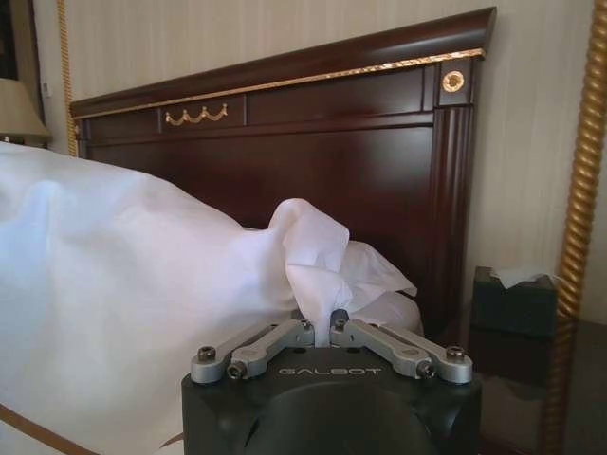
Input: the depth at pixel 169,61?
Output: Approximately 150.2 cm.
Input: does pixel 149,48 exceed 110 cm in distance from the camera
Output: Yes.
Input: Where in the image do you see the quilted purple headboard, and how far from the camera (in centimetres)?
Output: I don't see any quilted purple headboard in this image.
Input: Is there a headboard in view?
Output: Yes.
